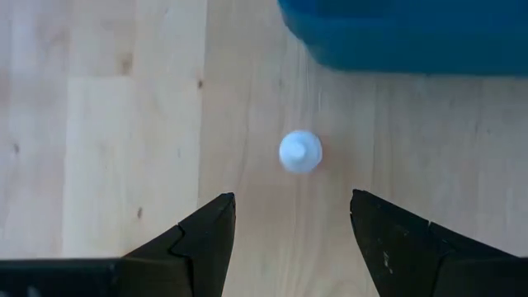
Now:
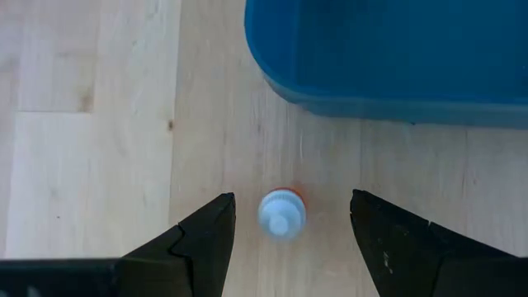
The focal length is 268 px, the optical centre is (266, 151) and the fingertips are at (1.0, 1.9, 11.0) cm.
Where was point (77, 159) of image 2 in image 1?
[119, 118]
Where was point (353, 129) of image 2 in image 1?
[369, 83]
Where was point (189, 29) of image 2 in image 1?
out of view
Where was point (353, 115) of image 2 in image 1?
[369, 65]
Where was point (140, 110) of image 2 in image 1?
[173, 71]
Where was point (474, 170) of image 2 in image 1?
[488, 121]
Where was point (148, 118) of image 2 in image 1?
[180, 79]
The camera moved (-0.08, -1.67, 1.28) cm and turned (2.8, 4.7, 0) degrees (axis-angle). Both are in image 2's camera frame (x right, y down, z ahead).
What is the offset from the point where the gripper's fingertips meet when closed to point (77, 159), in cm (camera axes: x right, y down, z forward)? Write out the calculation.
Same point in image 1: (119, 118)
Lens distortion: small
Corrected for the turn = (119, 118) rotated by (-2.8, -4.7, 0) degrees = (90, 130)
Shift in y = 130 - 159 = -29 px
Pixels from centre = 130 - 151 = -21 px
Depth = (focal length * move down - pixels from centre * move ahead) / shift = (268 * (-1.67) - (-21) * 1.28) / (-29) = (-447.56 - (-26.88)) / (-29) = -420.68 / (-29) = 14.5 cm
Right of the camera: about -10.4 cm
Down from the camera: about 0.5 cm
Offset = (right, down, depth) - fingertips = (-10.4, 0.5, 14.5) - (1.0, 1.9, 11.0) = (-11.4, -1.4, 3.5) cm
Would the fingertips close on that exact spot? no
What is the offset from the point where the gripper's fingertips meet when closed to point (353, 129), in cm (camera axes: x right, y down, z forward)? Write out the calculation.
Same point in image 1: (369, 83)
Lens distortion: small
Corrected for the turn = (369, 83) rotated by (-2.8, -4.7, 0) degrees = (344, 98)
Shift in y = 98 - 129 = -31 px
Pixels from centre = 98 - 151 = -53 px
Depth = (focal length * move down - pixels from centre * move ahead) / shift = (268 * (-1.67) - (-53) * 1.28) / (-31) = (-447.56 - (-67.84)) / (-31) = -379.72 / (-31) = 12.2 cm
Right of the camera = (x - centre x) * depth / focal length = (353 - 266) * 12.2 / 268 = 4.0 cm
Down from the camera = (y - centre y) * depth / focal length = (129 - 151) * 12.2 / 268 = -1.0 cm
Offset = (right, down, depth) - fingertips = (4.0, -1.0, 12.2) - (1.0, 1.9, 11.0) = (3.0, -2.9, 1.2) cm
Would the fingertips close on that exact spot? no
